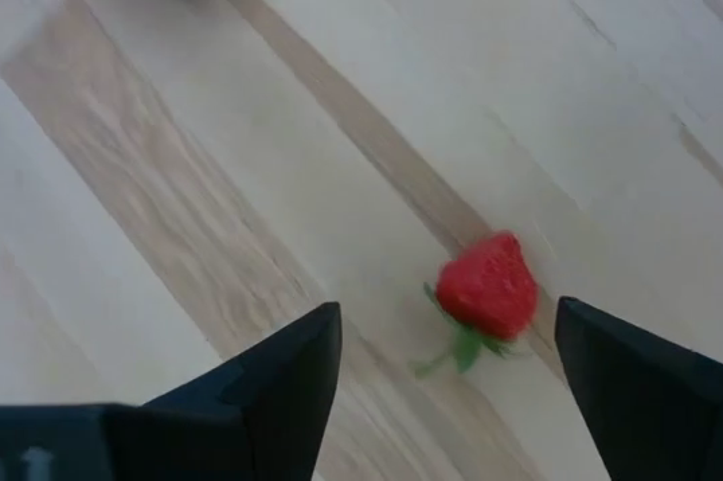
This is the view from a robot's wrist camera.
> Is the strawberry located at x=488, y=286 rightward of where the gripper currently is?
yes
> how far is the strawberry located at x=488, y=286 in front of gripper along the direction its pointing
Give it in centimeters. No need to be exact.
That'd be 2 centimeters.
